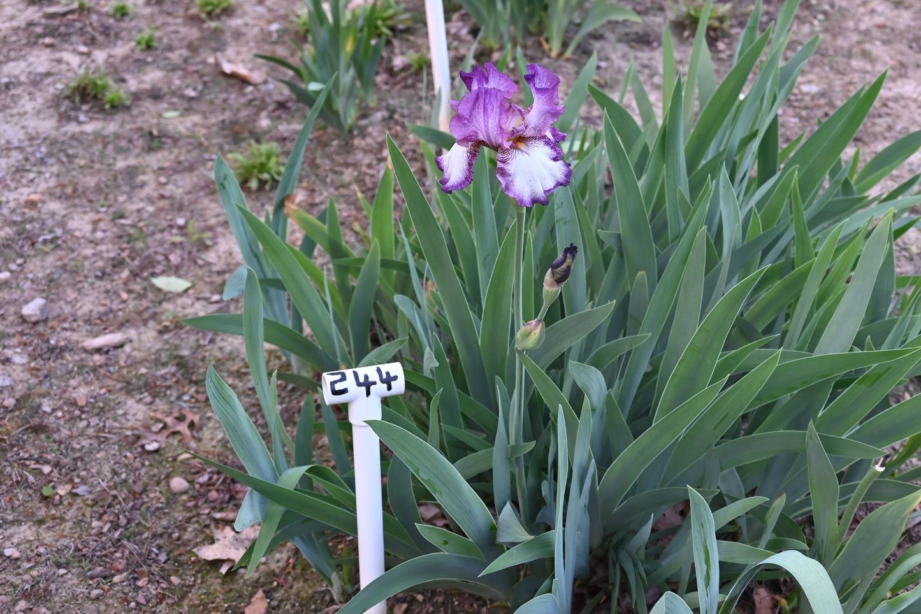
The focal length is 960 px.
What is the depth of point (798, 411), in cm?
98.2
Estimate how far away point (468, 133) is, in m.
0.753
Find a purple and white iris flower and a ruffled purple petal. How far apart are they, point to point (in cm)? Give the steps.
Purple and white iris flower: pixel (508, 134), depth: about 74.9 cm
Ruffled purple petal: pixel (542, 101), depth: about 74.9 cm
Gap in the image plane: about 3.7 cm
Depth gap = 74.9 - 74.9 = 0.0 cm
Distance = sqrt(gap in the image plane^2 + depth gap^2) = sqrt(3.7^2 + 0.0^2) = 3.7 cm
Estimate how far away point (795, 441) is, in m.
0.910
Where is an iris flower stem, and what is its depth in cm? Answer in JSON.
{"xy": [519, 366], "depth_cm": 85.2}
